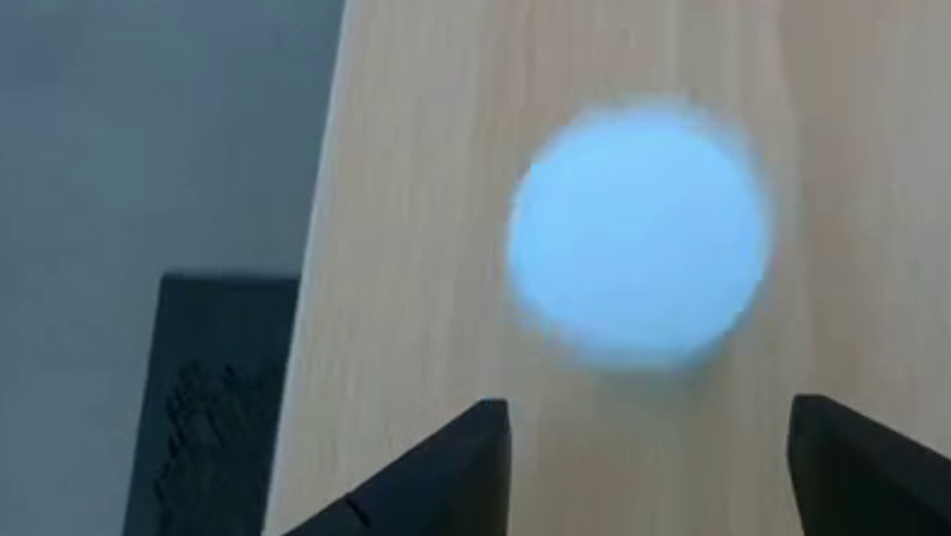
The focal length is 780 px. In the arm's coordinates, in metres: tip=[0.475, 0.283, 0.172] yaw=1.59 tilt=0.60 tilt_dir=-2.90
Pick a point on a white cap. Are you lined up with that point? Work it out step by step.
White cap: at (638, 269)
Where the gripper would land if lowered straight down: (657, 441)
Gap right in the image ≈ 0.002 m
Gap up in the image ≈ 0.013 m
Image right, in the arm's axes = (cos(yaw), sin(yaw)) = (cos(1.59), sin(1.59)) = (-0.019, 1.000)
Image up, in the arm's axes = (-sin(yaw), cos(yaw)) = (-1.000, -0.019)
Move = gap right * image right + gap up * image up = 0.002 * (-0.019, 1.000) + 0.013 * (-1.000, -0.019) = (-0.013, 0.002) m
Target = tip + move = (0.475, 0.283) + (-0.013, 0.002) = (0.462, 0.285) m
Length of the move = sqrt((-0.013)^2 + 0.002^2) = 0.013 m
Lined up (within 0.02 m)? 0.013 < 0.02, so yes
